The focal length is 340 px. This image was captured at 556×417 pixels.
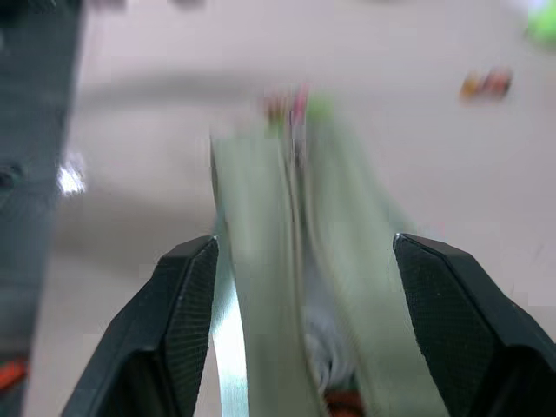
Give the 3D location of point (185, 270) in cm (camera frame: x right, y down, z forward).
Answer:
(-1.9, 1.3, 7.4)

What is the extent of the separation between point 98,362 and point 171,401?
0.051 ft

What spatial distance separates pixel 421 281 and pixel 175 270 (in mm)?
60

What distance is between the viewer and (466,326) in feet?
0.22

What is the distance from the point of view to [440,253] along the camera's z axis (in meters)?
0.08

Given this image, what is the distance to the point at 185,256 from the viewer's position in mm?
79

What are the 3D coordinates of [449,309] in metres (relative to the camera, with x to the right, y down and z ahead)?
(0.037, 0.021, 0.072)

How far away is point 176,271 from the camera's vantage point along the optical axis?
0.07m

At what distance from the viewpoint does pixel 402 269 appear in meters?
0.10

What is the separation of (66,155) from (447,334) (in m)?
0.41

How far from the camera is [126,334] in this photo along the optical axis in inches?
2.40

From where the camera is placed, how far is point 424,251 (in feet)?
0.28

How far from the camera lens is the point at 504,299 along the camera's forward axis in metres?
0.07

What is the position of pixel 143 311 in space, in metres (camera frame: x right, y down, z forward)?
(-0.024, 0.019, 0.065)

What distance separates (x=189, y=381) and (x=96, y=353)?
0.02 metres

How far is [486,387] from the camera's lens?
0.205 feet
